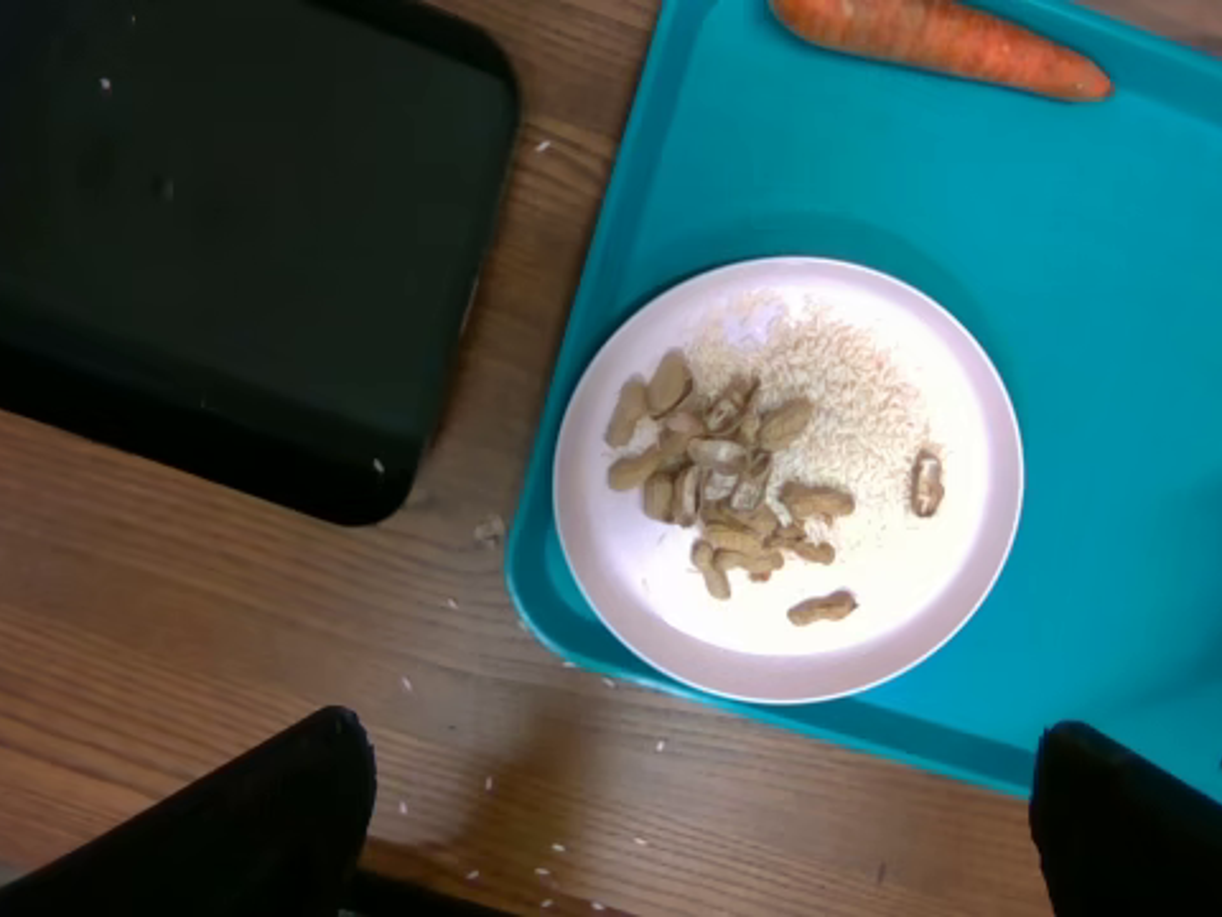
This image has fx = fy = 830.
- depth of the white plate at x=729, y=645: 36.4 centimeters
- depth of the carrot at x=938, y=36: 28.1 centimeters
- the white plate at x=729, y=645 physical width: 18.7 centimeters
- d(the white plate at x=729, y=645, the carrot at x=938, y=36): 25.1 centimeters
